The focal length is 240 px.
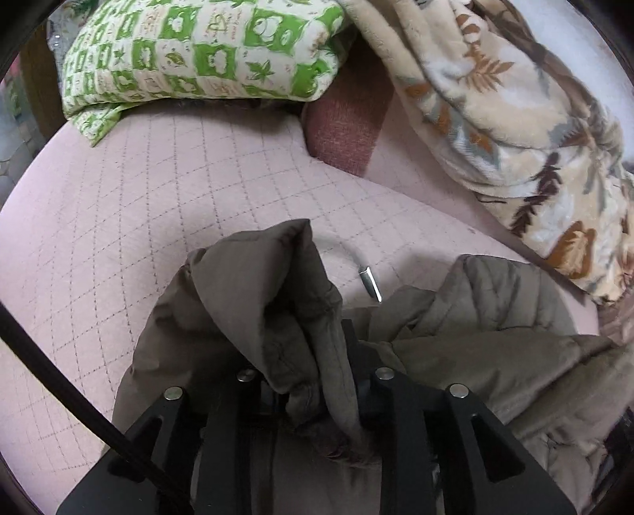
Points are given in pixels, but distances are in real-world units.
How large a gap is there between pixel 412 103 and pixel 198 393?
0.27m

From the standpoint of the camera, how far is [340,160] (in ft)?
0.95

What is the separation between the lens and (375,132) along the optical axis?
0.828 ft

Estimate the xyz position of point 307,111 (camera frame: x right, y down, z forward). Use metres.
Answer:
(-0.011, -0.207, 0.283)

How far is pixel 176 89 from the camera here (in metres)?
0.18

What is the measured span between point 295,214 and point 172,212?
0.12m

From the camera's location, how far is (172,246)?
18.8 cm

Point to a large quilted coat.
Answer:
(495, 357)

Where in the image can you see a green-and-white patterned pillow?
(198,52)

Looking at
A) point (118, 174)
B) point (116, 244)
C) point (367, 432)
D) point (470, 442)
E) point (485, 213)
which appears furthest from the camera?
point (485, 213)

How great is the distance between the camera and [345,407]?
0.228ft

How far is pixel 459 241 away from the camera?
0.938 feet

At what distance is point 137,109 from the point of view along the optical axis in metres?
0.24

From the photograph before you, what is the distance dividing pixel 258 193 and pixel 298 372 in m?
0.20

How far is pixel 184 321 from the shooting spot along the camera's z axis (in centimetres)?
8.9

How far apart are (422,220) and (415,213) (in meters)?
0.01

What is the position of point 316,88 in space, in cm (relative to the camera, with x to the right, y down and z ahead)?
(0.1, -15.2, 17.0)

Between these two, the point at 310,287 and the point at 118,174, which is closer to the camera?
the point at 310,287

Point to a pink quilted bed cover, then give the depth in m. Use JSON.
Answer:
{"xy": [159, 206], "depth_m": 0.198}

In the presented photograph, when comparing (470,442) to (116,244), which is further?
(116,244)
